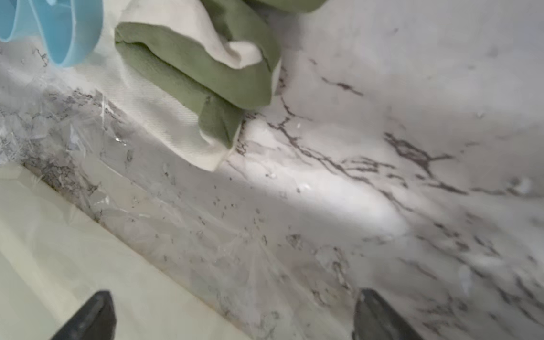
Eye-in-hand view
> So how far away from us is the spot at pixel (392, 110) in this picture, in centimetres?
10 centimetres
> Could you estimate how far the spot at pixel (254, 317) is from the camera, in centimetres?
15 centimetres
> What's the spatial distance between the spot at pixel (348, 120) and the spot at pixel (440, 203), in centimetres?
3 centimetres
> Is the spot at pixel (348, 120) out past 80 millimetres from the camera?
yes
